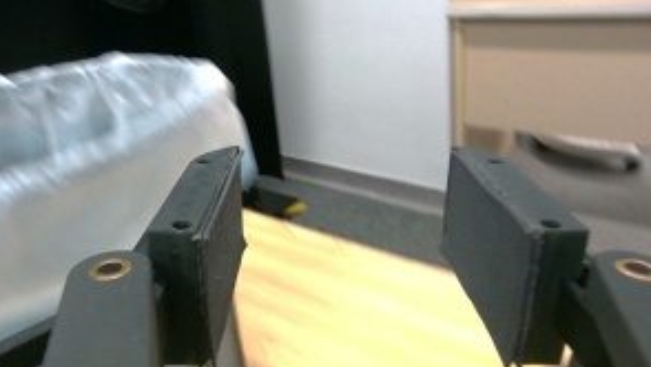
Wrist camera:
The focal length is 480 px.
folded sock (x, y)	No folded sock in view
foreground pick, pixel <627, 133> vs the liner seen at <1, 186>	liner seen at <1, 186>
